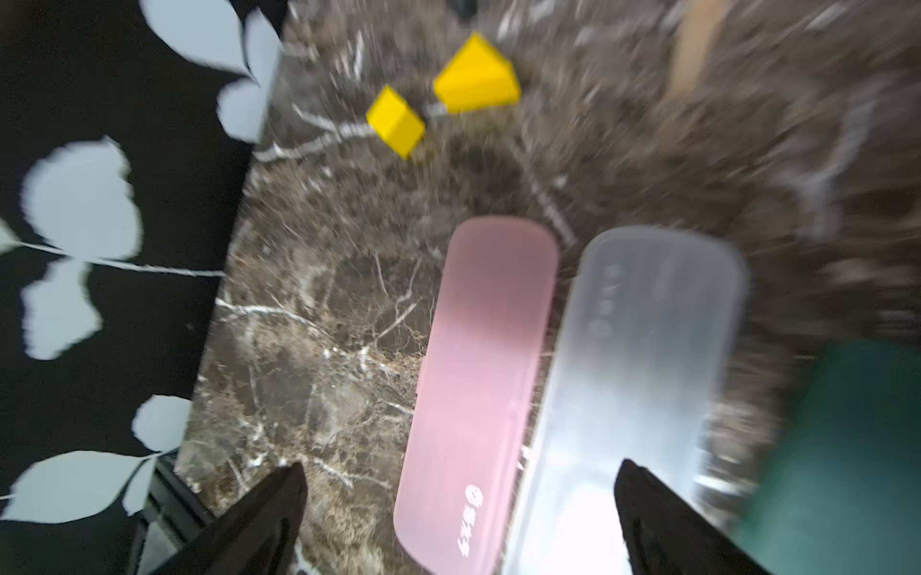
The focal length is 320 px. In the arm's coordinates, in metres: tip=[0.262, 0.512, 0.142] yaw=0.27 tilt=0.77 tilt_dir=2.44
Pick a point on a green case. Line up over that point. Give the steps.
Green case: pixel (832, 518)
Spot straight below the gripper: (549, 411)
Error right in the image ≈ 0.120 m
Error up in the image ≈ -0.030 m
Image right, in the arm's axes = (cos(yaw), sin(yaw)) = (cos(0.27), sin(0.27)) = (0.964, 0.267)
Image up, in the arm's axes = (-sin(yaw), cos(yaw)) = (-0.267, 0.964)
Move = error right × image right + error up × image up = 0.120 × (0.964, 0.267) + (-0.030) × (-0.267, 0.964) = (0.124, 0.003) m
New position = tip + move = (0.262, 0.512) + (0.124, 0.003) = (0.386, 0.515) m
Distance to move = √(0.124² + 0.003²) = 0.124 m
Already lined up (within 0.02 m)? 0.124 ≥ 0.02, so no
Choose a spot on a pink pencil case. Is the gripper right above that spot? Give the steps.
Pink pencil case: pixel (478, 374)
Spot straight below the gripper: (549, 411)
Error right in the image ≈ -0.049 m
Error up in the image ≈ 0.020 m
Image right, in the arm's axes = (cos(yaw), sin(yaw)) = (cos(0.27), sin(0.27)) = (0.964, 0.267)
Image up, in the arm's axes = (-sin(yaw), cos(yaw)) = (-0.267, 0.964)
Move = error right × image right + error up × image up = -0.049 × (0.964, 0.267) + 0.020 × (-0.267, 0.964) = (-0.053, 0.006) m
New position = tip + move = (0.262, 0.512) + (-0.053, 0.006) = (0.209, 0.518) m
Distance to move = √((-0.053)² + 0.006²) = 0.053 m
Lined up (within 0.02 m)? 0.053 ≥ 0.02, so no
